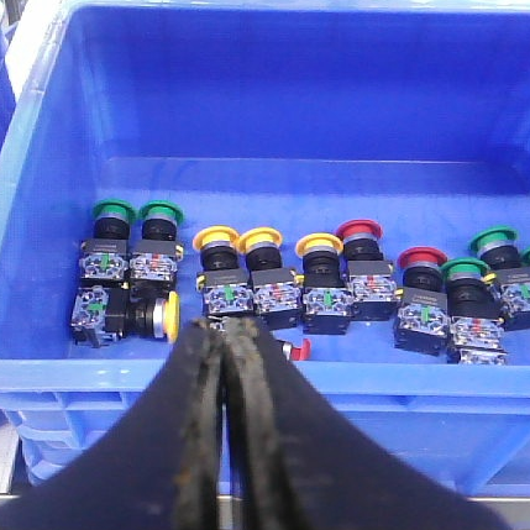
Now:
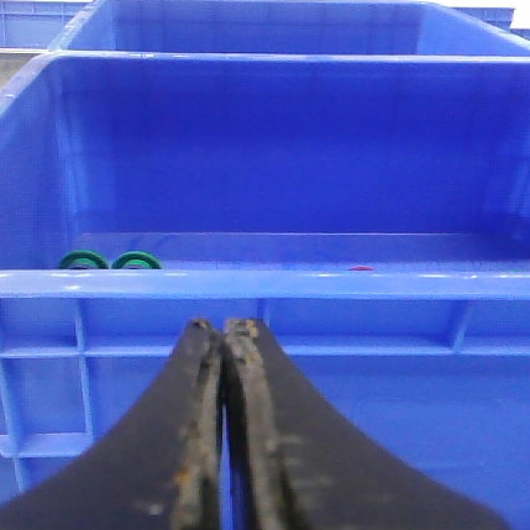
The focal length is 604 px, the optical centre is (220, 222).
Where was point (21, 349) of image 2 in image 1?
[80, 402]
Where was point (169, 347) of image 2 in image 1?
hidden
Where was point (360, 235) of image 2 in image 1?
[368, 162]
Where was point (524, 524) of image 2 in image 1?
[455, 476]
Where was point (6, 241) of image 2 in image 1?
[50, 230]
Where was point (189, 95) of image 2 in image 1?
[209, 41]
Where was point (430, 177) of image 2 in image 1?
[442, 114]
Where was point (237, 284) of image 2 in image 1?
hidden
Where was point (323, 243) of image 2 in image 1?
[332, 172]
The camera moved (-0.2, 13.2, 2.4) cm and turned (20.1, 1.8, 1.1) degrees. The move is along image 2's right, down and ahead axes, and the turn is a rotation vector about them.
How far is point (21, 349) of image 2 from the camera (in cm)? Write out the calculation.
Same point in image 1: (80, 402)
Lens distortion: small
With the camera's turn undone = (80, 402) rotated by (-20.1, -1.8, -1.1) degrees = (36, 679)
Disparity in y = 679 - 349 = 330 px
Pixels from centre = 679 - 222 = 457 px
Depth = (focal length × move down - pixels from centre × move ahead) / disparity = (604 × 13.2 - 457 × 2.4) / 330 = (7972.8 - 1096.8) / 330 = 6876 / 330 = 20.8 cm
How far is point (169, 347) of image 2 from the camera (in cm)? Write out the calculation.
Same point in image 1: hidden, so can't triangulate
Depth by eye ≈ 21.1 cm
